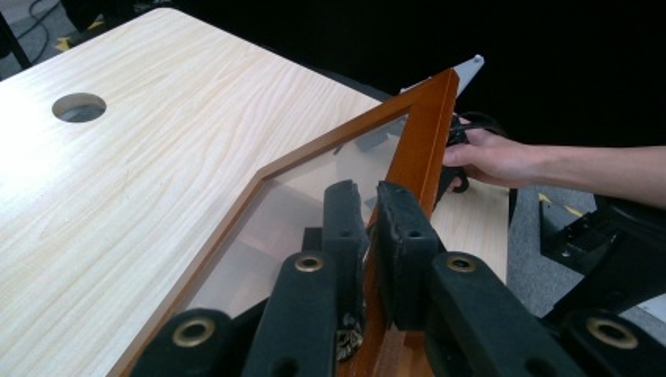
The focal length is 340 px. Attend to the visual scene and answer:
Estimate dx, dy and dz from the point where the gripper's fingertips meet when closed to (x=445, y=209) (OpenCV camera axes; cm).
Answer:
(13.1, 1.9, 31.5)

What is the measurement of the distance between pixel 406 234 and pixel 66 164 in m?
0.382

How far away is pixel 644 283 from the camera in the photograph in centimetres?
42.5

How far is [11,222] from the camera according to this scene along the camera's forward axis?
11.39 inches

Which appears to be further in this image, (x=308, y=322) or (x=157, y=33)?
(x=157, y=33)

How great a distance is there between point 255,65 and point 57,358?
41.5cm

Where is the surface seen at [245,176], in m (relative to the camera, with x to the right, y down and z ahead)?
(-0.098, -0.014, 0.383)

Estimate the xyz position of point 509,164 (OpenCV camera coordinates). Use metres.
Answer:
(0.187, -0.026, 0.359)

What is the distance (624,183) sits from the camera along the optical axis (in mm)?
352

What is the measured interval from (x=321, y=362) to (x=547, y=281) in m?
1.542

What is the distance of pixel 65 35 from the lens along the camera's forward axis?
5.387 ft

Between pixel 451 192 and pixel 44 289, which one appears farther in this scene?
pixel 451 192

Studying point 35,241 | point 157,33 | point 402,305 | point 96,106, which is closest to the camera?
point 402,305

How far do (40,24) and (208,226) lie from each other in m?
2.043

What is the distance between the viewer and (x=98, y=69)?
16.65 inches

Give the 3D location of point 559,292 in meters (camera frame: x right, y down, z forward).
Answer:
(0.867, 0.398, 1.293)

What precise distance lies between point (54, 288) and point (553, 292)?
1500mm

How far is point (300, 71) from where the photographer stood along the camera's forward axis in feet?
1.737

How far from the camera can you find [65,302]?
264mm

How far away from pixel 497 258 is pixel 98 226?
1.379 feet

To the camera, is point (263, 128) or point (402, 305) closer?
point (402, 305)

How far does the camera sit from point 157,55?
0.468m

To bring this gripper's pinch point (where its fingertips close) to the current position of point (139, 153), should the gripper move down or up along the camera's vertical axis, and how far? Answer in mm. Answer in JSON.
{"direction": "up", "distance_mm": 46}

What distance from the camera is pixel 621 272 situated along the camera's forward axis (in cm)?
43.2

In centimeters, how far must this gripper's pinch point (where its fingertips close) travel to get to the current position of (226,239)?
19.8

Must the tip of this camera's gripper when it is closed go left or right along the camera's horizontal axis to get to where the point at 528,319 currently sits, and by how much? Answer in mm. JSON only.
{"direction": "right", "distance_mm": 23}

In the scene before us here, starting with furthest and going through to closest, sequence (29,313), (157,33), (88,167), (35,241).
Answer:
(157,33)
(88,167)
(35,241)
(29,313)
